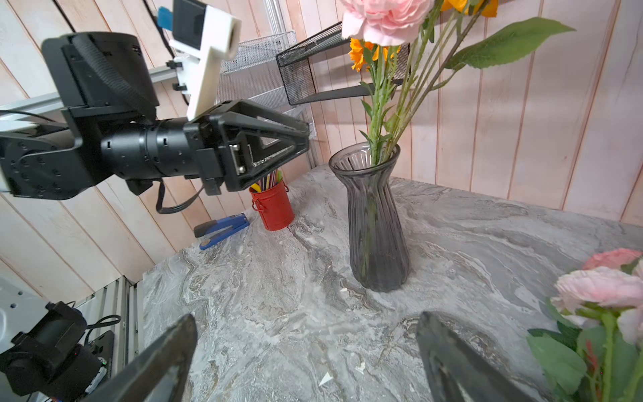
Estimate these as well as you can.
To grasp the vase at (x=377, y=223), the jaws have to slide right.
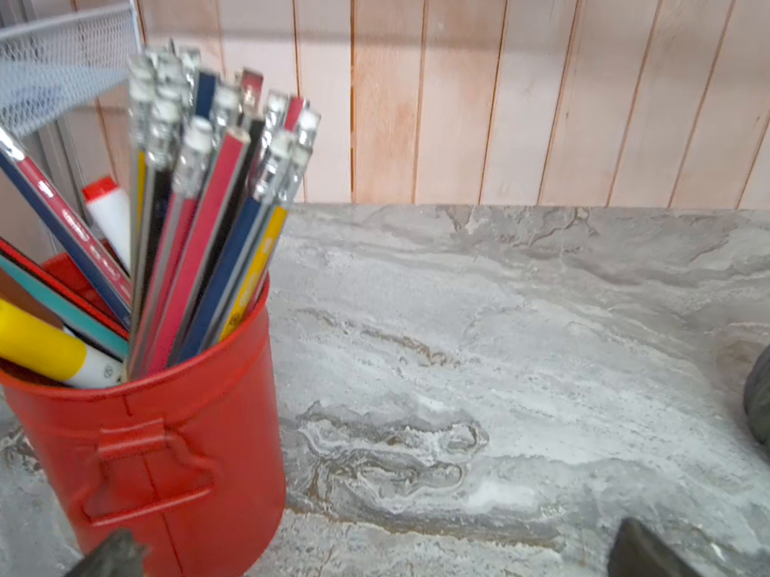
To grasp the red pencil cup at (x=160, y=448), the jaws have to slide left.
